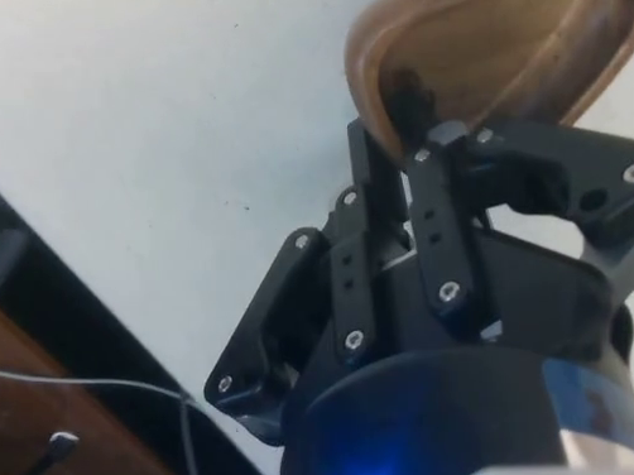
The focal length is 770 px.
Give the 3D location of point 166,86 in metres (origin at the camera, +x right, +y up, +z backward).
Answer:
(-0.080, 0.080, -0.405)

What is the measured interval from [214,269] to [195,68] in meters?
0.18

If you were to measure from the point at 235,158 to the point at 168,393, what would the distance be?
1.549 ft

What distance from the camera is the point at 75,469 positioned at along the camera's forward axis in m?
1.08

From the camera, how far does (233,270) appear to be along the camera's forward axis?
0.53 meters

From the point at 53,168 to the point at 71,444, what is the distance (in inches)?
23.60

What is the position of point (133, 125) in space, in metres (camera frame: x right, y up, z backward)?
(-0.105, 0.064, -0.436)

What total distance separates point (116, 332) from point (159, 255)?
0.491 ft

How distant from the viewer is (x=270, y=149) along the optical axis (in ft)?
1.38

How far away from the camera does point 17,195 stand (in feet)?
1.71

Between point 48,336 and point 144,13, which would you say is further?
point 48,336

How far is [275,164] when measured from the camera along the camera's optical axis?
431mm

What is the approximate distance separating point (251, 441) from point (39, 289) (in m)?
0.25

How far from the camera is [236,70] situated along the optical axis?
1.258ft

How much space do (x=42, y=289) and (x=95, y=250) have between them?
0.553 feet

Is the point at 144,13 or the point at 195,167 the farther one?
the point at 195,167

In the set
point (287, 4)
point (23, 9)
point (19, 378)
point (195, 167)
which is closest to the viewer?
point (287, 4)

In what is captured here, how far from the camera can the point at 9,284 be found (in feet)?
2.33

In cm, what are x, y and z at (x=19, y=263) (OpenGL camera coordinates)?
(-25.4, -2.2, -65.5)

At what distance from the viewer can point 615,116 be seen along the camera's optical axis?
0.35m

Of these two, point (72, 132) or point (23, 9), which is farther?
point (72, 132)

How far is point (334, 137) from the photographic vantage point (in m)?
0.40

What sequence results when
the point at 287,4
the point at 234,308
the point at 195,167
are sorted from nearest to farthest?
the point at 287,4 → the point at 195,167 → the point at 234,308
